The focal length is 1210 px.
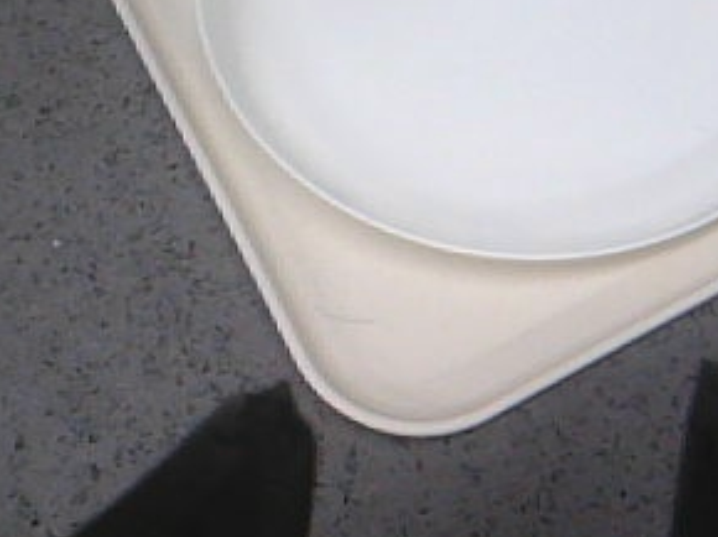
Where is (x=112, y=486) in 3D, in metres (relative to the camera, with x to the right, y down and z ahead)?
(-0.058, 0.052, 0.303)

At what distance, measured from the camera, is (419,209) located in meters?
0.318

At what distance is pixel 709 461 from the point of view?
114 mm

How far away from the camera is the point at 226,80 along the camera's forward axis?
321 mm

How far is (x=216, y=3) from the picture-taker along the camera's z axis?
13.30 inches

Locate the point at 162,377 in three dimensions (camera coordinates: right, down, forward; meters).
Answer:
(-0.048, 0.027, 0.310)

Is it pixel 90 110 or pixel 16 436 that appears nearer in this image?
pixel 16 436

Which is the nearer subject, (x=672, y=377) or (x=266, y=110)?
(x=672, y=377)

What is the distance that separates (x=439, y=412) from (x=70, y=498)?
8.9cm

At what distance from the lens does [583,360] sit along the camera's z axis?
29.5 centimetres

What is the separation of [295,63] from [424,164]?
49mm

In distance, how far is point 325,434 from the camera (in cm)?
30.1

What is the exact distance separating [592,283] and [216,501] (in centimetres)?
22.0

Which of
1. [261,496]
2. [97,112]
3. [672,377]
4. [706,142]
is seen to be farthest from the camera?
[97,112]

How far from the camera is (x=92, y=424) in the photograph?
30.7 cm

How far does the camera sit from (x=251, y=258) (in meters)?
0.308

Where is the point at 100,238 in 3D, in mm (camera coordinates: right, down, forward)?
(-67, -8, 328)

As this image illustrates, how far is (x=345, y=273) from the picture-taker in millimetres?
316

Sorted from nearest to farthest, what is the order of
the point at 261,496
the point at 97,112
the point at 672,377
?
the point at 261,496
the point at 672,377
the point at 97,112

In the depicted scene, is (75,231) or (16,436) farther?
(75,231)

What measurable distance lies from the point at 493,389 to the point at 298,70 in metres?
0.107

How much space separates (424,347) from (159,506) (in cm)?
21.1

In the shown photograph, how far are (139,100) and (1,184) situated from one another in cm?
4.3
